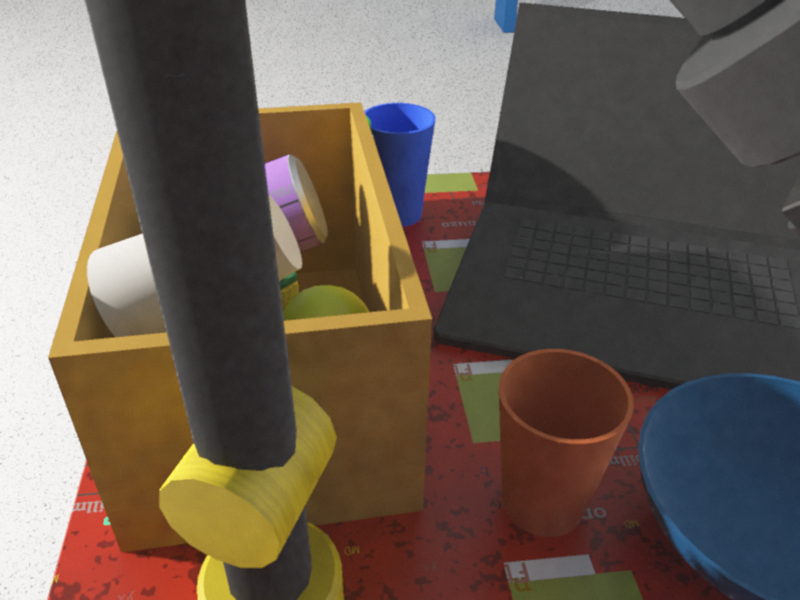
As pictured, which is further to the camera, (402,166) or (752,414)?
(402,166)

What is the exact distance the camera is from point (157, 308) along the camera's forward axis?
42.4cm

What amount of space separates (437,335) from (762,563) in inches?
11.59

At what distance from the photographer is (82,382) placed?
15.38 inches

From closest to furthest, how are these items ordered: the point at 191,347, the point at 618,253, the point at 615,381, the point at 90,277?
the point at 191,347 < the point at 90,277 < the point at 615,381 < the point at 618,253

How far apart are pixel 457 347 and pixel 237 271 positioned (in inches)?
15.22

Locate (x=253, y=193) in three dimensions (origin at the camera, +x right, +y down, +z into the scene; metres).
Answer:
(-0.053, -0.038, 0.267)

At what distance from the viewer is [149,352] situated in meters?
0.386

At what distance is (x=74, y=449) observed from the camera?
4.647 feet

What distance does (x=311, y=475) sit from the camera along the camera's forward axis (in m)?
0.369

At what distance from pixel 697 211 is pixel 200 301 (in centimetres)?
62.9

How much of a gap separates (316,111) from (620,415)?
0.353 m

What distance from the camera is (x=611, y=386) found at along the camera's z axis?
469 mm

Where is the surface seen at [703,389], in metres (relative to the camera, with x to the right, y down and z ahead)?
(0.216, 0.064, 0.528)

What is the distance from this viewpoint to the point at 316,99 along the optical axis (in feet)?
9.057

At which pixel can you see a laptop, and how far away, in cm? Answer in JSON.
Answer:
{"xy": [624, 215], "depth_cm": 78.6}

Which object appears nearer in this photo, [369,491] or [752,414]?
[369,491]

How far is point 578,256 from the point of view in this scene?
0.736 meters
